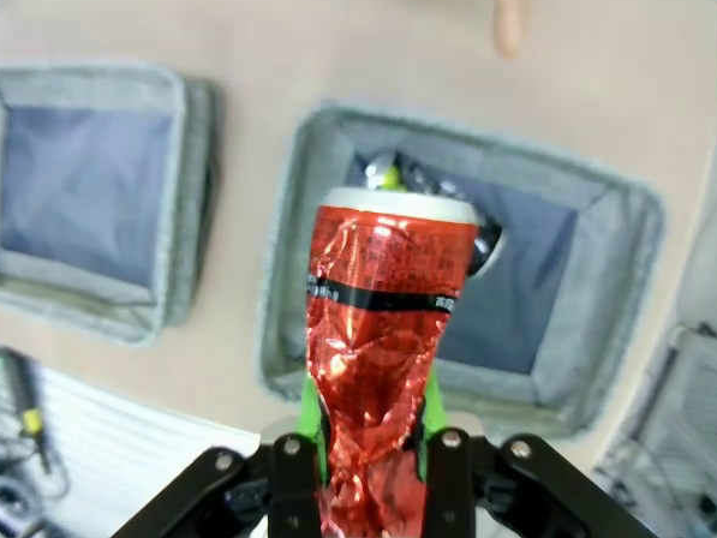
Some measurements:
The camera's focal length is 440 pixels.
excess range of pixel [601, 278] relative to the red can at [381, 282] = 241 mm
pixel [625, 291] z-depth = 315 mm
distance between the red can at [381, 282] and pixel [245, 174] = 279 mm
